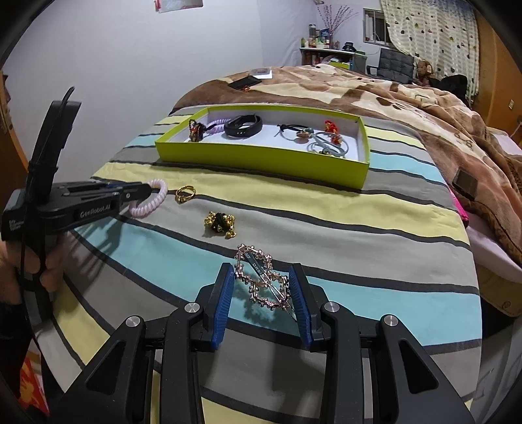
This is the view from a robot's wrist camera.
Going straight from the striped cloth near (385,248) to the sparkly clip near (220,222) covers 13.9 cm.
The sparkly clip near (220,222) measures 1.8 cm across.
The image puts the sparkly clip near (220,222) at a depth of 16.5 cm.
